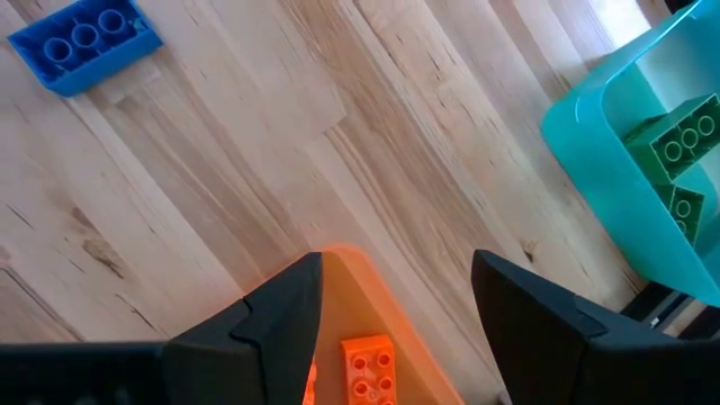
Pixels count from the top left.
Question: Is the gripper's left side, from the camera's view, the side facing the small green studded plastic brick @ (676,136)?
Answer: No

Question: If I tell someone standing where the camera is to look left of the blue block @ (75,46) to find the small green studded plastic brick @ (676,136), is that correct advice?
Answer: No

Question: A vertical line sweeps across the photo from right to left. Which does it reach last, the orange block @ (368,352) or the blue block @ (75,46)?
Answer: The blue block

